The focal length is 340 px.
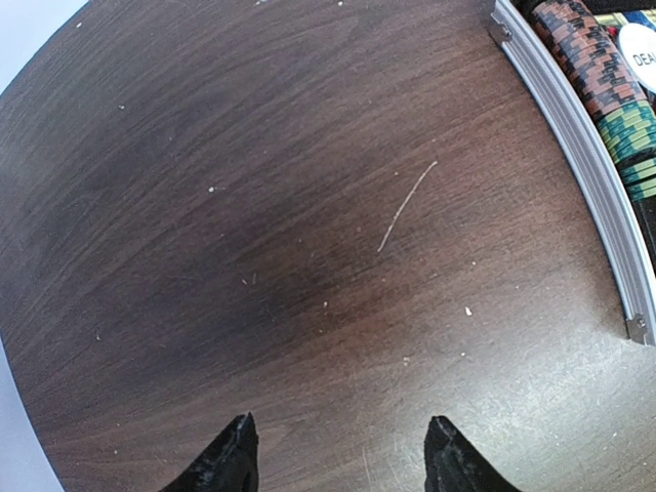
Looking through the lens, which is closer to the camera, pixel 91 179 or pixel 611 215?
pixel 611 215

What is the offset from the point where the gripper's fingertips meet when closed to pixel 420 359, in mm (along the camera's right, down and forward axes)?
(41, -2, 71)

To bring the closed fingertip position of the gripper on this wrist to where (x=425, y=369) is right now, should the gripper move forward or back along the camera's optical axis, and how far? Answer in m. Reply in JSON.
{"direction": "forward", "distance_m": 0.070}

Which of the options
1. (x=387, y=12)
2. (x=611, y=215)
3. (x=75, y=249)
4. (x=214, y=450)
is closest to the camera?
(x=214, y=450)

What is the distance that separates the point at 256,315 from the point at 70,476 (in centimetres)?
25.1

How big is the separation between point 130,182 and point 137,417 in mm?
155

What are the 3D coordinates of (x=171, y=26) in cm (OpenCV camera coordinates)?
(-12.4, -17.3, 19.9)

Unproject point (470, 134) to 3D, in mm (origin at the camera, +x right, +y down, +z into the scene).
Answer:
(71, -64, 166)

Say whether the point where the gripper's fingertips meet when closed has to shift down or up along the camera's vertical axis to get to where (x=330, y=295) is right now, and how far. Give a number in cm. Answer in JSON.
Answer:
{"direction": "up", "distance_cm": 3.3}

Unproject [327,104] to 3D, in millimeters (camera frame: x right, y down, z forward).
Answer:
(-5, -84, 178)

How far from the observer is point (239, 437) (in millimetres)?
79

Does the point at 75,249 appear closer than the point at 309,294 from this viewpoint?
No

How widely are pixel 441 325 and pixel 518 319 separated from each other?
0.041 m

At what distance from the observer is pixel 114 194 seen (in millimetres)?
196

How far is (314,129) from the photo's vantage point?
0.178 metres

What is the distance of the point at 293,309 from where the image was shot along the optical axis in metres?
0.174

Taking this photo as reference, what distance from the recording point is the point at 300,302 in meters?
0.174

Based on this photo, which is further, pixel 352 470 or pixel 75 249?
pixel 75 249

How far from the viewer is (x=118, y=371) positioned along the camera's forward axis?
189 mm

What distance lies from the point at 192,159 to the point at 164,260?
2.45 inches

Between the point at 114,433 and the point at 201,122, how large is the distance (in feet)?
0.725

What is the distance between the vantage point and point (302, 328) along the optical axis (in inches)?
6.81

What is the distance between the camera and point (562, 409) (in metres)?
0.150

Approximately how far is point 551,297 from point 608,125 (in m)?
0.093

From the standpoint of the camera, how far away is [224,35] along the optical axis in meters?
0.191

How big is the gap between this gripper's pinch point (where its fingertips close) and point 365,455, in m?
0.091

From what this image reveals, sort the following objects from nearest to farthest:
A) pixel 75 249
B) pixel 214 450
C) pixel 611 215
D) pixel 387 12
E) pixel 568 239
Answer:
pixel 214 450, pixel 611 215, pixel 568 239, pixel 387 12, pixel 75 249
